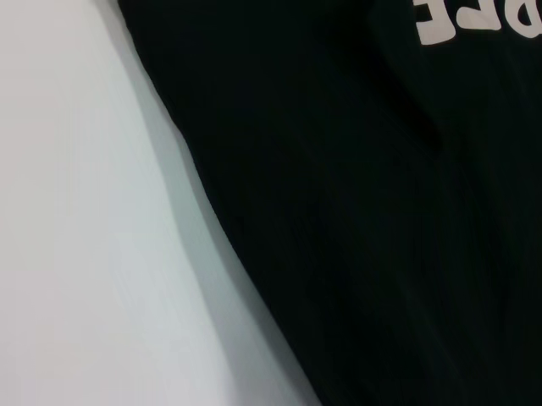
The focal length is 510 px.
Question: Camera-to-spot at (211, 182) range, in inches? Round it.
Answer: 8 inches

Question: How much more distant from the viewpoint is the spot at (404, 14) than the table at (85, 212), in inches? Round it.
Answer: 3 inches

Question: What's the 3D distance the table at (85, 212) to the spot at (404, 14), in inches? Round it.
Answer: 7 inches

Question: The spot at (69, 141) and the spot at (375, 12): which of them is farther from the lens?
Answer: the spot at (375, 12)

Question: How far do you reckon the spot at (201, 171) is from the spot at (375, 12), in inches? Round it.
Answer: 4 inches

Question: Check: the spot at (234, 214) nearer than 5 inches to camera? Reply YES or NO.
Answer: NO

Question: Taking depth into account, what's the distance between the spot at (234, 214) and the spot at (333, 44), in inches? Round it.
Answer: 4 inches

